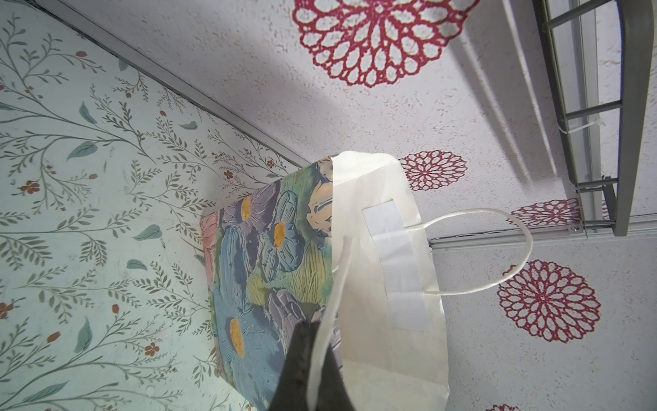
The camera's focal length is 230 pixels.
The surface at (530, 55) lies at roughly 29.2 cm from the camera.
Judging by eye, the surface at (489, 224) is 76.6 cm from the camera.
The surface at (433, 328) lies at roughly 21.8 cm from the camera.
